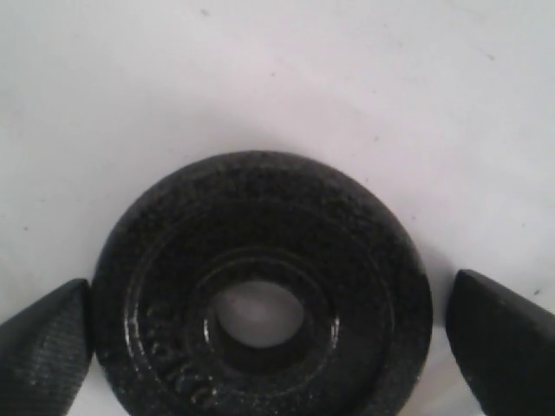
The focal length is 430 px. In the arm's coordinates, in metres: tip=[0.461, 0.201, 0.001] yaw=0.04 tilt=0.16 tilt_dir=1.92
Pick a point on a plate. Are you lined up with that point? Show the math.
Plate: pixel (347, 260)
Where the gripper would land: (273, 303)
Error right in the image ≈ 0.019 m
Error up in the image ≈ 0.017 m
Image right, in the arm's axes = (cos(yaw), sin(yaw)) = (cos(0.04), sin(0.04)) = (0.999, 0.040)
Image up, in the arm's axes = (-sin(yaw), cos(yaw)) = (-0.040, 0.999)
Move = error right × image right + error up × image up = 0.019 × (0.999, 0.040) + 0.017 × (-0.040, 0.999) = (0.018, 0.018) m
Goal = tip + move = (0.461, 0.201) + (0.018, 0.018) = (0.479, 0.219) m
Distance to move = √(0.018² + 0.018²) = 0.025 m
Lined up (within 0.02 m)? 0.025 ≥ 0.02, so no
